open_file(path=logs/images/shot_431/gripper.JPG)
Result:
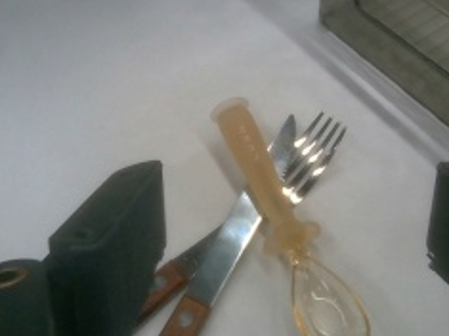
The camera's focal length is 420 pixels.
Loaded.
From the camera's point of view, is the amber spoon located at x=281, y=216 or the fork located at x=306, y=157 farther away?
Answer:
The fork, I'd say.
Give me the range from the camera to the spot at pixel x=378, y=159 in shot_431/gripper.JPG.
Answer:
That's 214 millimeters.
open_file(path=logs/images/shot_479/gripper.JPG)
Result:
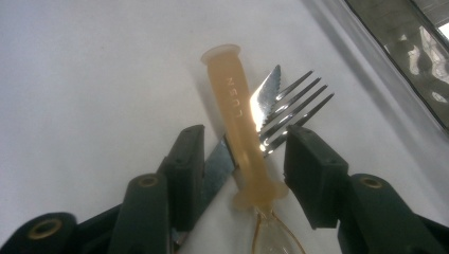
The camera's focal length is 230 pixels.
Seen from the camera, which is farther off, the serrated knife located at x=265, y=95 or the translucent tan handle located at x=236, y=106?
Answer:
Looks like the serrated knife.
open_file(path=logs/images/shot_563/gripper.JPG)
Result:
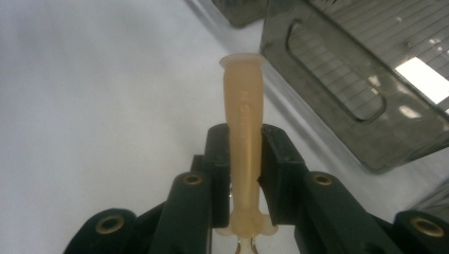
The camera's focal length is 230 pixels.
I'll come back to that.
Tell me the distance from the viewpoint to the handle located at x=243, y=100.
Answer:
Approximately 80 millimeters.
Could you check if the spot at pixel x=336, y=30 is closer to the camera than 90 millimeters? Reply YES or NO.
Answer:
NO
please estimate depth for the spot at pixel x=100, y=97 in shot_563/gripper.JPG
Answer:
It's 201 millimeters away.
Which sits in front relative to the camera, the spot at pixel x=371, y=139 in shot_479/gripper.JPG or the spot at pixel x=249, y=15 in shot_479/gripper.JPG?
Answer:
The spot at pixel x=371, y=139 in shot_479/gripper.JPG is closest.
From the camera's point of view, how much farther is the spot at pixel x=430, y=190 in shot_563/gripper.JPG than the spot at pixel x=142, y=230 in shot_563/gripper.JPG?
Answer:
Roughly 106 millimeters.
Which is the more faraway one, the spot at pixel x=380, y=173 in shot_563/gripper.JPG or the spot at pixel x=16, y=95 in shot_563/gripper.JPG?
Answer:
The more distant is the spot at pixel x=16, y=95 in shot_563/gripper.JPG.
